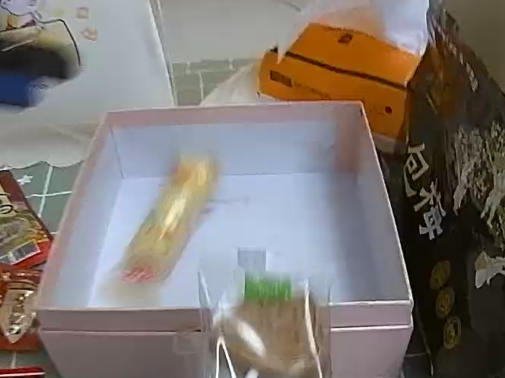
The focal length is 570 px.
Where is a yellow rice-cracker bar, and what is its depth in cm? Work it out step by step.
Location: (173, 215)
Edge pixels: (150, 209), (193, 233)
Apparent size = √((193 - 150)² + (233 - 209)²) = 49 px
Actual size ≈ 3.5 cm
Depth = focal length × actual size / apparent size = 570 × 3.5 / 49 = 40.7 cm
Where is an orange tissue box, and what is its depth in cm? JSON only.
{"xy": [344, 74], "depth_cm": 43.9}
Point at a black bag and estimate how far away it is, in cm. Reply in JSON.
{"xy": [480, 234], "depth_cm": 27.0}
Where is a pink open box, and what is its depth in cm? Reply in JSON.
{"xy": [354, 312], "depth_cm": 27.7}
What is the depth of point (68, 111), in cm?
47.5
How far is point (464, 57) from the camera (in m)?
0.274
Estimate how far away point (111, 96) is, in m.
0.467
